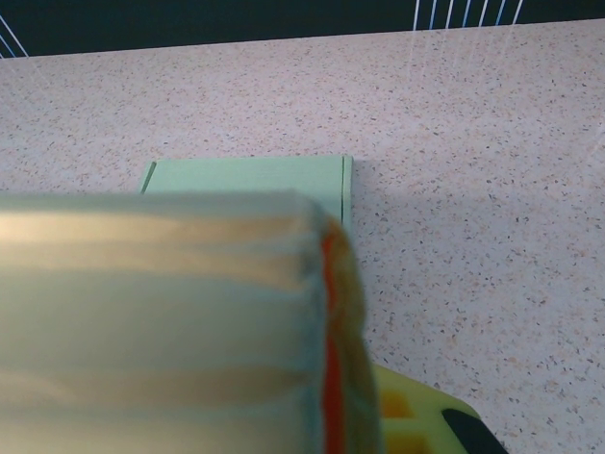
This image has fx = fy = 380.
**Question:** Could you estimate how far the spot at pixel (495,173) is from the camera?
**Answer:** 29.7 centimetres

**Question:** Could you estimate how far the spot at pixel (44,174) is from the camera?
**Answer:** 35.2 centimetres

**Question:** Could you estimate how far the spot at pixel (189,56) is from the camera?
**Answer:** 45.5 centimetres

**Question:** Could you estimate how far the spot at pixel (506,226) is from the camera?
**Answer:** 26.7 centimetres

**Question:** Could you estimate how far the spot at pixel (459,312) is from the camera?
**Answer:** 23.3 centimetres

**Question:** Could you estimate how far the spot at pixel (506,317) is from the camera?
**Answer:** 22.8 centimetres

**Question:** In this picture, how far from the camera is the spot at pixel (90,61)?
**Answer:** 47.5 centimetres

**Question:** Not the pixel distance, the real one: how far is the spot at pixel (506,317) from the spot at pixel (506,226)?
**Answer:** 7.1 centimetres

